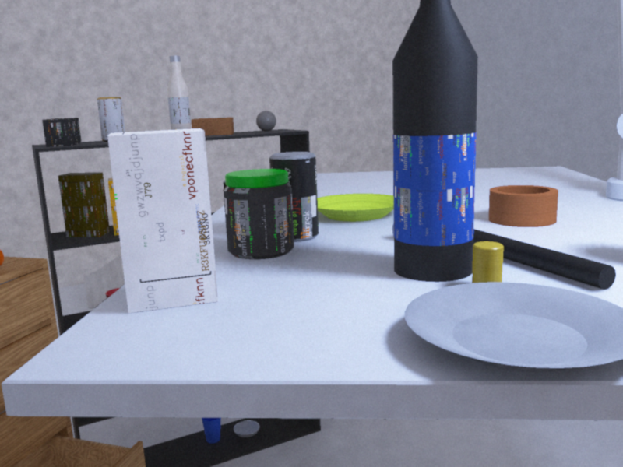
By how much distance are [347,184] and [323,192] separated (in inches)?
4.60

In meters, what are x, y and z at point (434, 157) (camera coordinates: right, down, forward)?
(0.125, -0.078, 0.589)

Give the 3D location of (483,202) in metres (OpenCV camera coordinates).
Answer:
(0.315, -0.056, 1.054)

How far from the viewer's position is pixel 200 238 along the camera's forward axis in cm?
56.4

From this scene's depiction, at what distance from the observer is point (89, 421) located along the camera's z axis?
162.5 cm

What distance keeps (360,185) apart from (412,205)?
0.715 m

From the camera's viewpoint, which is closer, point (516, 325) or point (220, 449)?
point (516, 325)

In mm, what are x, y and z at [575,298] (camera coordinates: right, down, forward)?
(231, 57, 503)

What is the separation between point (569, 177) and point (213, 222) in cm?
84.0

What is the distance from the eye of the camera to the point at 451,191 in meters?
0.597

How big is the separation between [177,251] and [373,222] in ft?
1.426

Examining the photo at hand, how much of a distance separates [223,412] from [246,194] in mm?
341

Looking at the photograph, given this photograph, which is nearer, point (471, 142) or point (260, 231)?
point (471, 142)

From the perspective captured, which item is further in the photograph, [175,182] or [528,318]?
[175,182]

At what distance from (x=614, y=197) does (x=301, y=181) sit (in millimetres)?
595

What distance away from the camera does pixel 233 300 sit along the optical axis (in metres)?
0.585

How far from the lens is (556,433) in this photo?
6.353ft

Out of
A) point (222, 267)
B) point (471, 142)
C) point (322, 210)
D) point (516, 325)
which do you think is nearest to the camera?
point (516, 325)

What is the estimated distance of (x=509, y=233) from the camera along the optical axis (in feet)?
2.689

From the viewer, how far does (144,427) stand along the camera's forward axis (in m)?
2.069

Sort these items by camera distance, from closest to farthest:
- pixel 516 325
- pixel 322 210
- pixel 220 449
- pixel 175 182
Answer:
pixel 516 325
pixel 175 182
pixel 322 210
pixel 220 449

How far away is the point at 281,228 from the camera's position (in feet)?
2.402

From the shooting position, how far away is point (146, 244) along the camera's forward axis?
0.551 m
